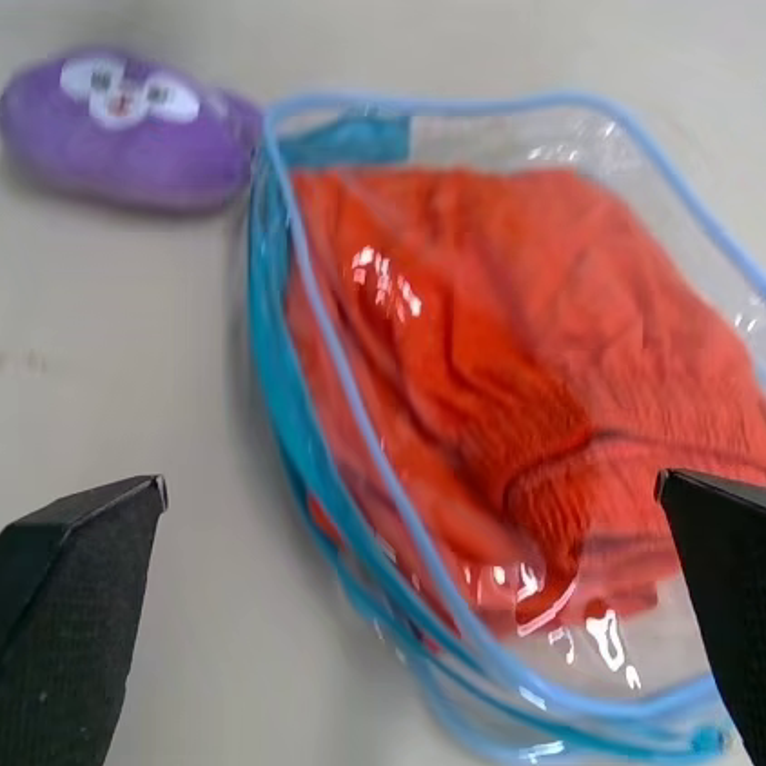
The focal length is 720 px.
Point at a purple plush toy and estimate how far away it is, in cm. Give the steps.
Pixel: (111, 126)
Edges: (2, 97), (252, 160)
Apparent span = √((252 - 2)² + (160 - 97)²) = 258 px
Actual span ≈ 9.1 cm
Depth = focal length · actual span / apparent span = 720 · 9.1 / 258 = 25.4 cm
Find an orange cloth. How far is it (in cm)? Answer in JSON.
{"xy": [538, 362], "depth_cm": 22.1}
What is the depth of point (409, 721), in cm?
18.9
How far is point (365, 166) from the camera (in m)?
0.288
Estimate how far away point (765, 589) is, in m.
0.076
